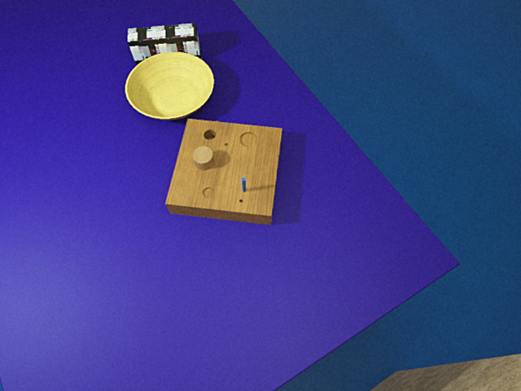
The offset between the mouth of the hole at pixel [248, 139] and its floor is 0.4 centimetres.
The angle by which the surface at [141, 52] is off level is 90 degrees.
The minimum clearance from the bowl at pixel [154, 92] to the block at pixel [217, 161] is 0.7 centimetres.
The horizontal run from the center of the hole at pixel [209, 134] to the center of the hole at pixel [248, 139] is 7.2 centimetres.
